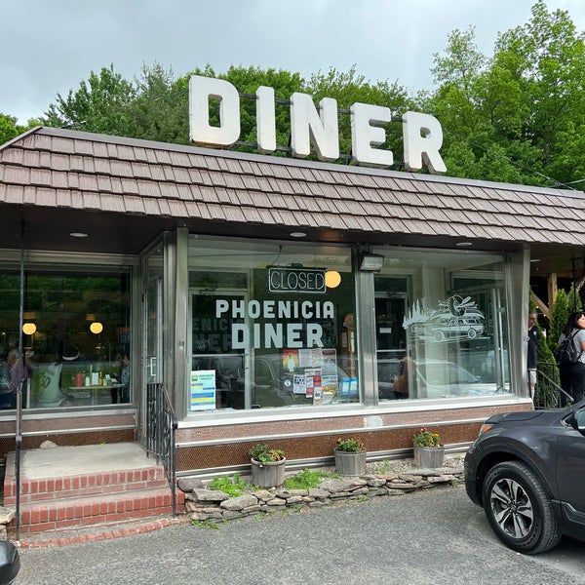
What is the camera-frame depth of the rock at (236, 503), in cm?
530.5
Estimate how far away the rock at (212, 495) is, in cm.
528.9
